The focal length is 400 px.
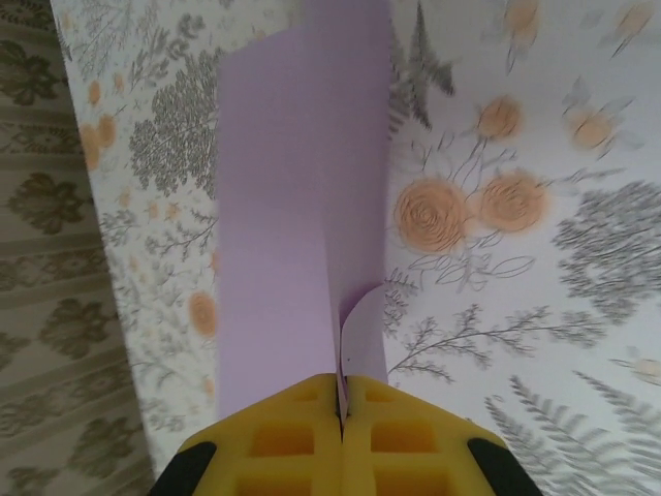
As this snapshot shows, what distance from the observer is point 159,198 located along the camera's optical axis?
350 mm

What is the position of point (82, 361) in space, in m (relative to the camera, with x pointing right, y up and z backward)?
(-0.283, -0.126, -0.447)

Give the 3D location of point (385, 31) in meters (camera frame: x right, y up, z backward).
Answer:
(0.027, 0.115, -0.211)

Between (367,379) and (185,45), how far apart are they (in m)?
0.30

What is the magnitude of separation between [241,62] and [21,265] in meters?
0.33

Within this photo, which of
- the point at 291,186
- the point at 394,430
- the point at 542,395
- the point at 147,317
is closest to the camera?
the point at 394,430

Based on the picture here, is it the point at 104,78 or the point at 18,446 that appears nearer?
the point at 104,78

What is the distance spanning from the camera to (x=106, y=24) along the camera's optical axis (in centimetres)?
35.4

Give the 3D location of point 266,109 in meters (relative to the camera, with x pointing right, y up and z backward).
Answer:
(-0.044, 0.092, -0.264)

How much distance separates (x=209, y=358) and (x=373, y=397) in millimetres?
298

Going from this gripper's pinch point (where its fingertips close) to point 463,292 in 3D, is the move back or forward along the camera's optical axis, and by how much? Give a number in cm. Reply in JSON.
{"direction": "forward", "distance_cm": 11.7}

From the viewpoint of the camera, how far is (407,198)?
0.721ft

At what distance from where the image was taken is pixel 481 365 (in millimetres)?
211

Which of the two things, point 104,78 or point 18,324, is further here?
point 18,324

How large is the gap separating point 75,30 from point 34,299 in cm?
27.4

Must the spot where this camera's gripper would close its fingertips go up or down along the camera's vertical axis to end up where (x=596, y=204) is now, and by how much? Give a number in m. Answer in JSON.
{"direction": "up", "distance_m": 0.053}

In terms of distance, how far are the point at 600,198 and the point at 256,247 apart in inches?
8.23

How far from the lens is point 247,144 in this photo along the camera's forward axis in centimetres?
28.0

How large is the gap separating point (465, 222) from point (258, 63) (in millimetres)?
169

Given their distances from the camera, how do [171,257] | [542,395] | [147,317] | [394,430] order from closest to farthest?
1. [394,430]
2. [542,395]
3. [171,257]
4. [147,317]

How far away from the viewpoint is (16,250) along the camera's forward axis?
412 millimetres

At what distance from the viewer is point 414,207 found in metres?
0.22

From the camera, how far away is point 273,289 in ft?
0.94

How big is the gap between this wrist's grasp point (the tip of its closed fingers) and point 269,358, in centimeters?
22.0

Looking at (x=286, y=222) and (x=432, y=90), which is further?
(x=286, y=222)

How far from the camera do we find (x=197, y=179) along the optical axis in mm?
317

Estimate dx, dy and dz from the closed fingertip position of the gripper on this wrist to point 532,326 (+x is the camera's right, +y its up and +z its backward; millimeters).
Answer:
(94, -3, -100)
